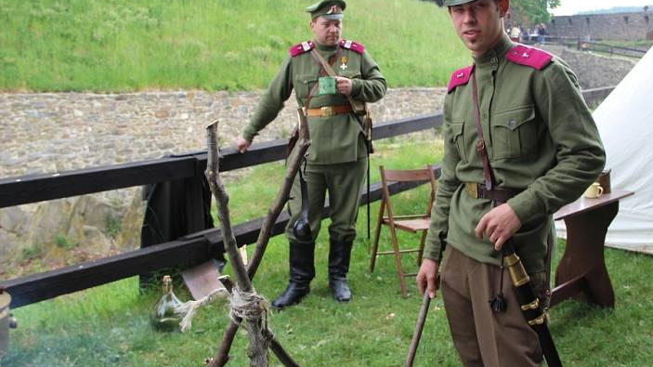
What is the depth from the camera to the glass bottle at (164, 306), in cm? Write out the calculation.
Edges: (169, 275), (163, 331)
Physical size across the view ≈ 34.4 cm
Size in pixels = sqrt((169 - 163)^2 + (331 - 275)^2) = 56 px
Focal length ≈ 630 px
Depth = focal length * physical size / size in pixels = 630 * 34.4 / 56 = 387.0 cm
